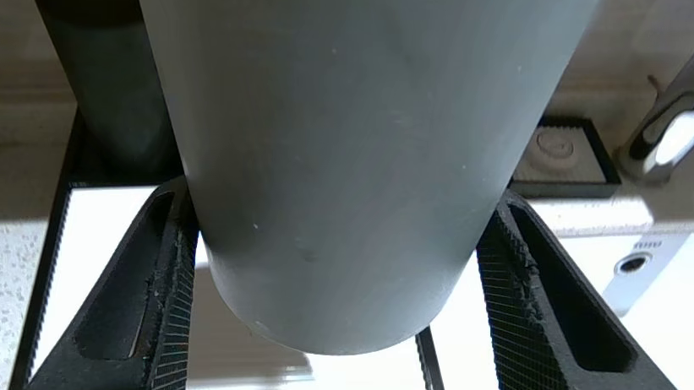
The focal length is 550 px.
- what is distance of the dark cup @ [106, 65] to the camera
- 11in from the camera.
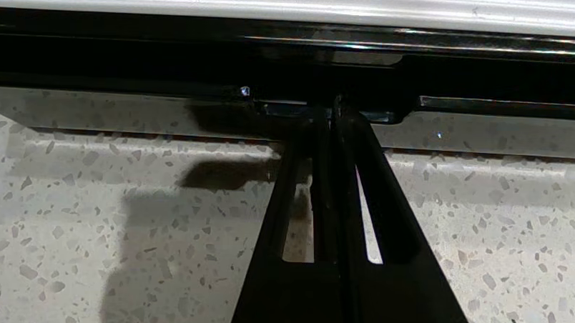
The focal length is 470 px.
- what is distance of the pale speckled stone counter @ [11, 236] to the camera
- 7in from the camera.
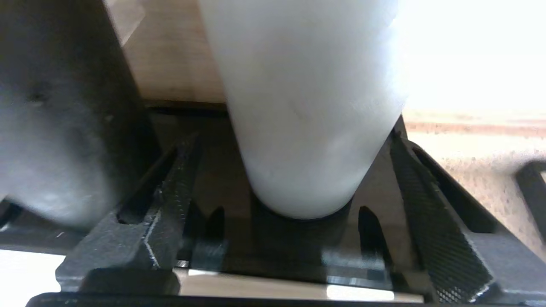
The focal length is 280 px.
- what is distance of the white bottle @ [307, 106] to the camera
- 3in from the camera.
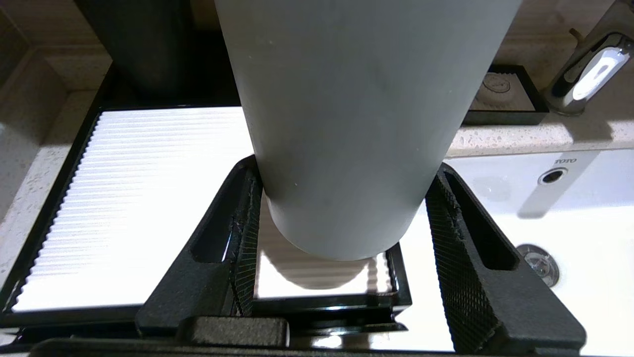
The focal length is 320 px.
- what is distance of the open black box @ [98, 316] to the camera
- 6in from the camera.
